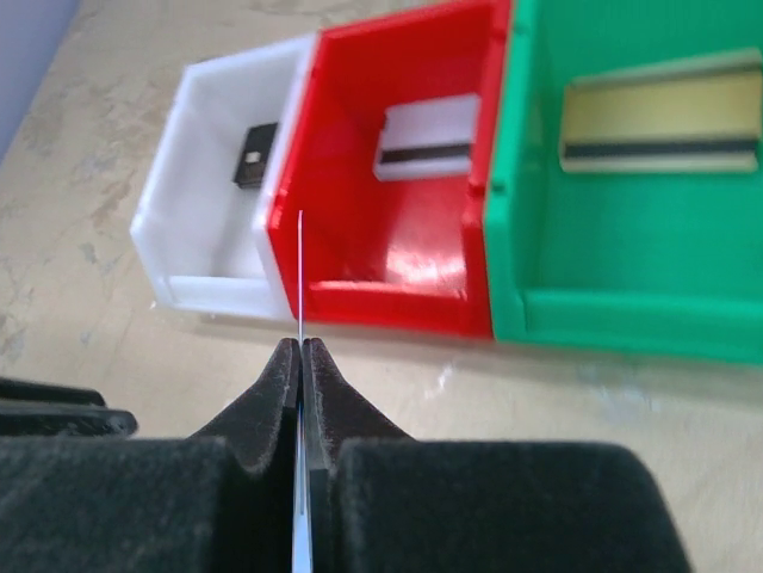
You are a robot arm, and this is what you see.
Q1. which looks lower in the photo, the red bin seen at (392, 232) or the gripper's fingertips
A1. the gripper's fingertips

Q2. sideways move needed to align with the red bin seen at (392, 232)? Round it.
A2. right: 6 centimeters

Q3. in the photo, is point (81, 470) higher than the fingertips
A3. no

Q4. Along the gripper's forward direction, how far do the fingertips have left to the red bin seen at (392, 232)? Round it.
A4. 16 centimeters

